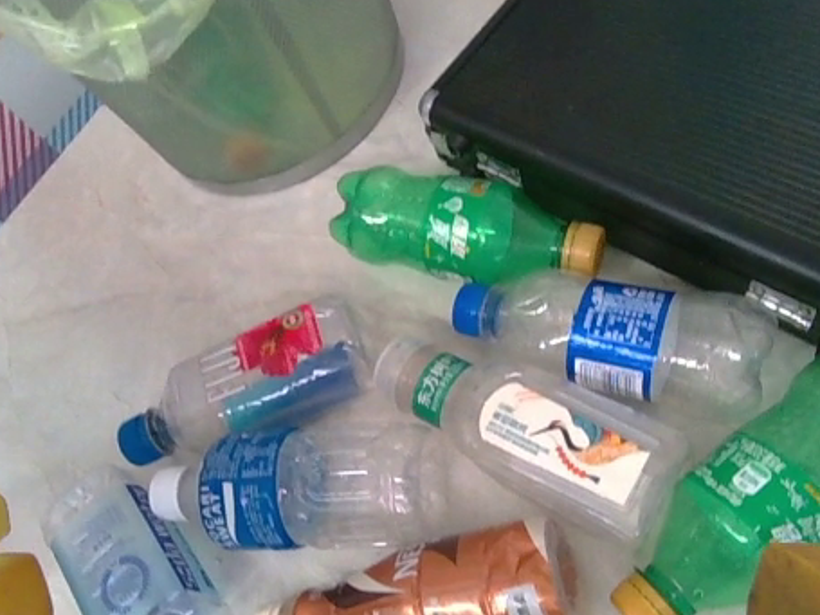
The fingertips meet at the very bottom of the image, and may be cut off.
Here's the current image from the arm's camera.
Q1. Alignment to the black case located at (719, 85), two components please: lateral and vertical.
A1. 171 mm right / 21 mm up.

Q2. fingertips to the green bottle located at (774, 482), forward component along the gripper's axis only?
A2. 158 mm.

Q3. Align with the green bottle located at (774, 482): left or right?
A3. Right.

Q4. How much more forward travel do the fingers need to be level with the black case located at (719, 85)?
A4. 317 mm.

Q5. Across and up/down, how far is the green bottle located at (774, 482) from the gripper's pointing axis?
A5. 154 mm right / 111 mm down.

